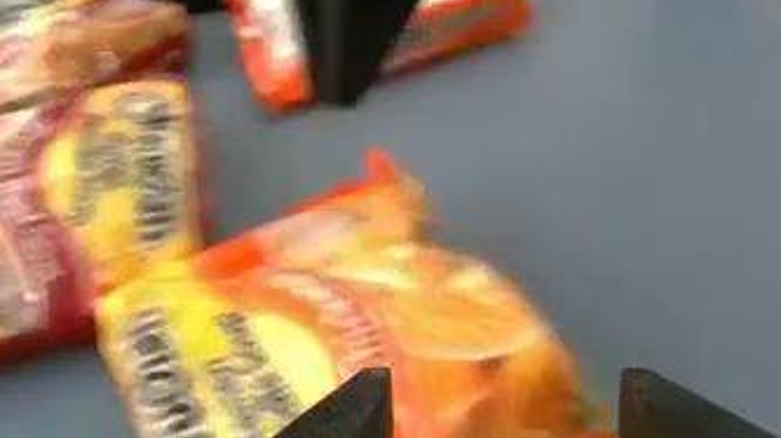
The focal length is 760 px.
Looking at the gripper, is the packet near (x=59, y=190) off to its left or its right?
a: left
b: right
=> a
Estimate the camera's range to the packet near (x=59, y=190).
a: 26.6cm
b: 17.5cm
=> a
